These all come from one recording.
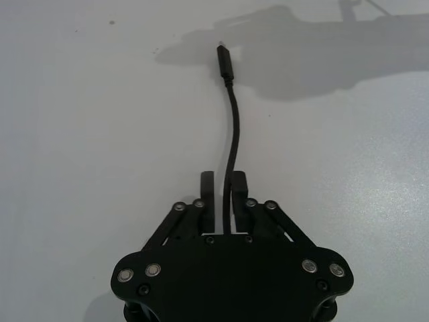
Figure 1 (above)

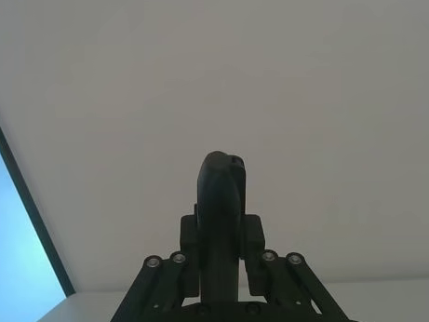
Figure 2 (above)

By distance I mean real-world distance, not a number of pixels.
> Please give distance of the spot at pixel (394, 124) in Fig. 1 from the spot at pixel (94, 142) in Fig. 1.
0.22 m
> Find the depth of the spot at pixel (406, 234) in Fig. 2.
0.54 m
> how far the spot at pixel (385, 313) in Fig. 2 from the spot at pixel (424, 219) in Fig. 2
0.14 m
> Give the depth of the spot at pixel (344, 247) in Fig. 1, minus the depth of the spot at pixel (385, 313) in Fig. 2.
-0.33 m
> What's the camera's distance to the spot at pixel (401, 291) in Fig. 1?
0.14 m
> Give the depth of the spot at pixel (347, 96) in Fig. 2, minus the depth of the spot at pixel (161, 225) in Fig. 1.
0.37 m
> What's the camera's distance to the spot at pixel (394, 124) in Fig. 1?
0.19 m
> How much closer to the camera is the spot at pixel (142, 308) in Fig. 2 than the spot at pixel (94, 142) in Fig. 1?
0.06 m
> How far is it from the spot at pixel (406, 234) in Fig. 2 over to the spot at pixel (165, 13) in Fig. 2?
0.50 m
